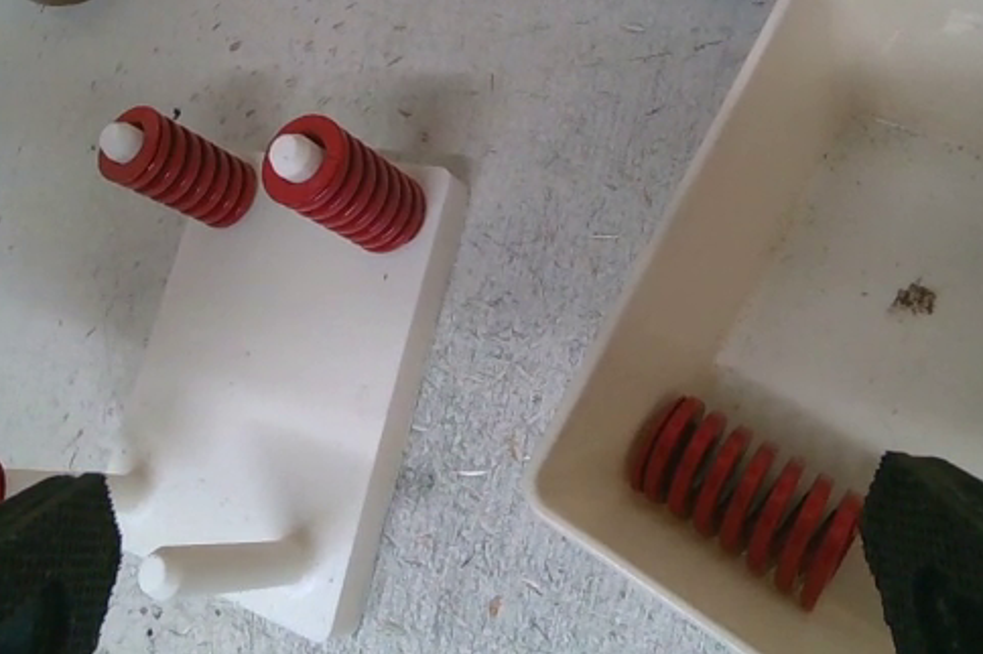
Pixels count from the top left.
the red spring @ <691, 468> aperture needed: 27 mm
est. distance the white tray @ <916, 124> to the red spring @ <691, 468>: 116 mm
